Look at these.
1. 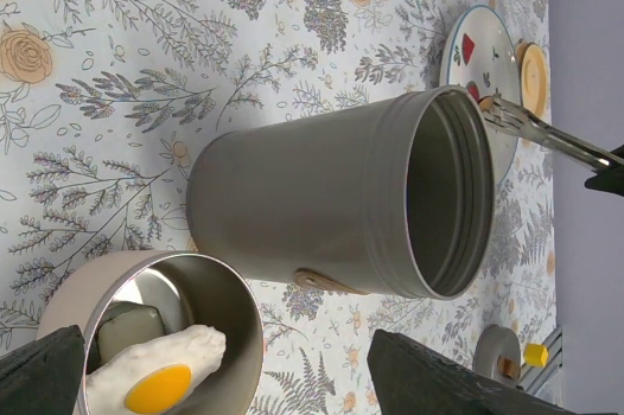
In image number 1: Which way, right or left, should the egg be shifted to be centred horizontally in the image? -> Right
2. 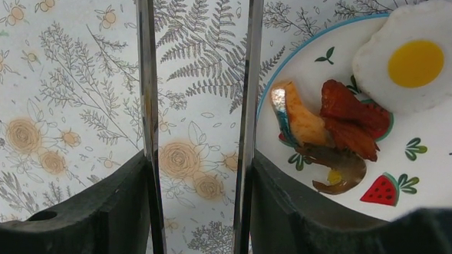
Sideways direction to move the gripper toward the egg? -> Right
